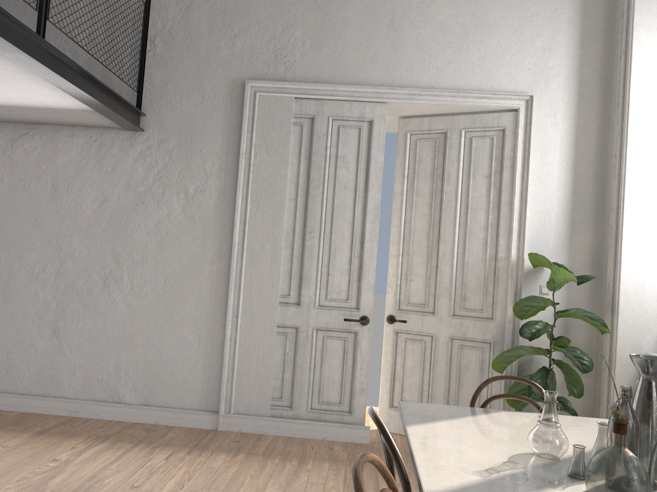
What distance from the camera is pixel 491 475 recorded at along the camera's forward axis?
1.70m

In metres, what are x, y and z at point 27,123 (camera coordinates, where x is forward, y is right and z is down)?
(4.94, -2.61, -1.10)

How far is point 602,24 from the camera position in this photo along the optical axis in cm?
466

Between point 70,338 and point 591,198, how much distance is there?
4478mm

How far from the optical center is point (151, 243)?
482 centimetres

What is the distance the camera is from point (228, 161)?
4810 millimetres

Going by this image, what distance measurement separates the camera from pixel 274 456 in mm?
4123

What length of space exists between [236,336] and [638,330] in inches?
122

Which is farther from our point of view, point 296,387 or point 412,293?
point 412,293

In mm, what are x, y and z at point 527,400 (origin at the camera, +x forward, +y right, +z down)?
(2687, 938, 706)

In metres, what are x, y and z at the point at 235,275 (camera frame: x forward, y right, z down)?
(4.74, -0.78, 0.21)

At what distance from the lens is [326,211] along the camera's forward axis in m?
4.77

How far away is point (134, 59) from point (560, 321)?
165 inches

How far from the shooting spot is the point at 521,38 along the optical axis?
4.70m

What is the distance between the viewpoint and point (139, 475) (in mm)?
3576

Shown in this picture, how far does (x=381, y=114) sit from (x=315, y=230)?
112 cm

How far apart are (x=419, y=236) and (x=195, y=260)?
6.40ft

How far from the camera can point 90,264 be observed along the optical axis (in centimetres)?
484

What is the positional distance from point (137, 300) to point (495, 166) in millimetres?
3211
